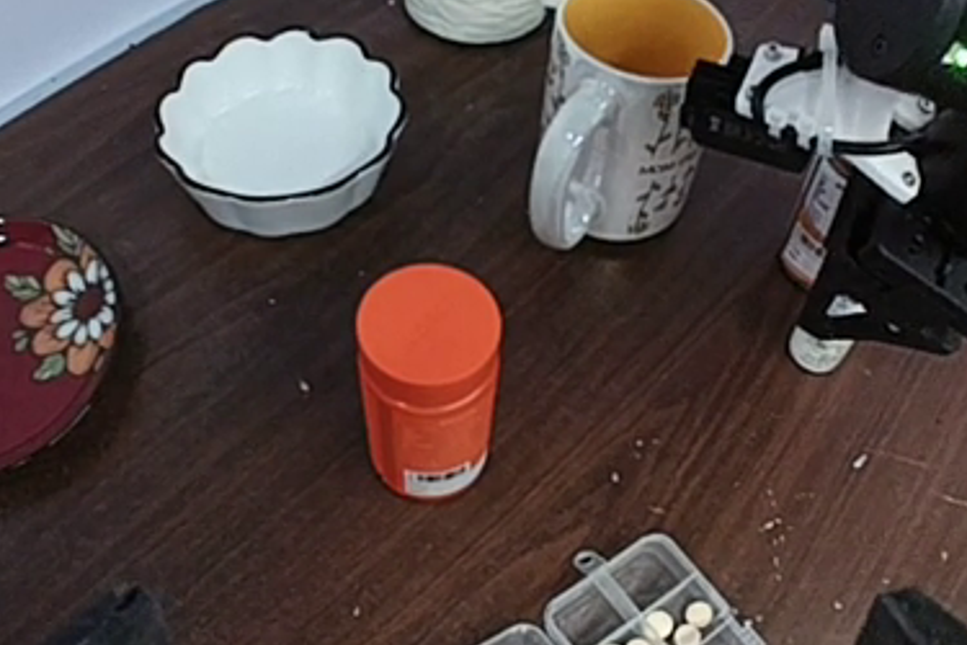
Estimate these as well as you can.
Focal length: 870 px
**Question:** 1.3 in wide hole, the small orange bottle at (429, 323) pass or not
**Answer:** no

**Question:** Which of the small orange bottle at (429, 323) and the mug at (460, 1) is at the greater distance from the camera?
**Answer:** Of the small orange bottle at (429, 323) and the mug at (460, 1), the one farther from the camera is the mug.

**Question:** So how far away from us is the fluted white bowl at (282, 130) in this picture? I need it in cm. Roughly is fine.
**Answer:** Seen from the camera, the fluted white bowl at (282, 130) lies at a depth of 50 cm.

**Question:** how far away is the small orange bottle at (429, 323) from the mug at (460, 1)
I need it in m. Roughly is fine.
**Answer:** The direct distance between the mug at (460, 1) and the small orange bottle at (429, 323) works out to 0.31 m.

